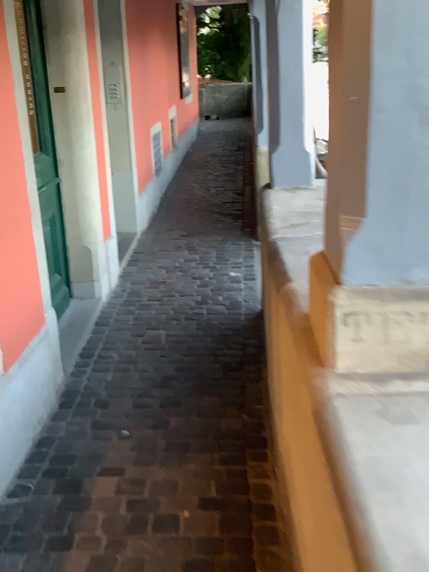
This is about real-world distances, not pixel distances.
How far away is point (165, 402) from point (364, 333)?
1.63 metres

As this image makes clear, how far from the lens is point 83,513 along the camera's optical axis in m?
2.24

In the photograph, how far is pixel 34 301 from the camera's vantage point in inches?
112

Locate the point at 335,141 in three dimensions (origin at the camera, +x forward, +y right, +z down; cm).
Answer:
(145, 25, -30)

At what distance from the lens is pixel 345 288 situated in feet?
4.90

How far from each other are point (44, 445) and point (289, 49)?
7.31ft

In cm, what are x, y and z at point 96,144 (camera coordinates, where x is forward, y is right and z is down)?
(436, -75, -90)

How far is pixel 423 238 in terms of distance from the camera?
1.47 metres

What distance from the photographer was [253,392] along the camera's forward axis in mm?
3051

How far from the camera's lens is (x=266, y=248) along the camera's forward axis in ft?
8.45

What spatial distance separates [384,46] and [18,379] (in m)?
1.79

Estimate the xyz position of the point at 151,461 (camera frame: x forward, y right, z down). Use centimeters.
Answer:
(253, -23, 63)

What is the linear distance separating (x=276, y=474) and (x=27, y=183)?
65.3 inches

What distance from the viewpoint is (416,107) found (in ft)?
4.55

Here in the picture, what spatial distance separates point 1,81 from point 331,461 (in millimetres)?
1879

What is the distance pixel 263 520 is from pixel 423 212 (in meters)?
1.18

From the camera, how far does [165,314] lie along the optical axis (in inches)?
158

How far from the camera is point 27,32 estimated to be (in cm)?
367

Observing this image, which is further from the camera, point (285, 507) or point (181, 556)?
point (181, 556)
